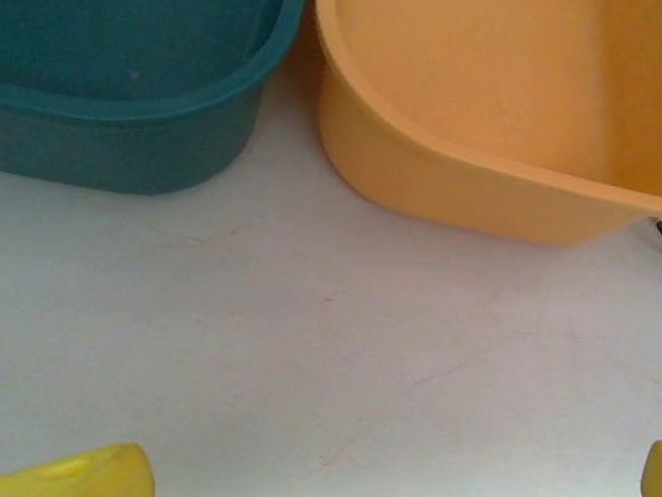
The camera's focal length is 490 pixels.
* **planar TCP move to the teal tray at (125, 89):** 10.1cm left, 5.9cm up
* **Vertical direction from the gripper's centerline to the orange bin at (552, 114) in wrist view:** up
* **the orange bin at (552, 114) side relative to gripper (left/right):** right
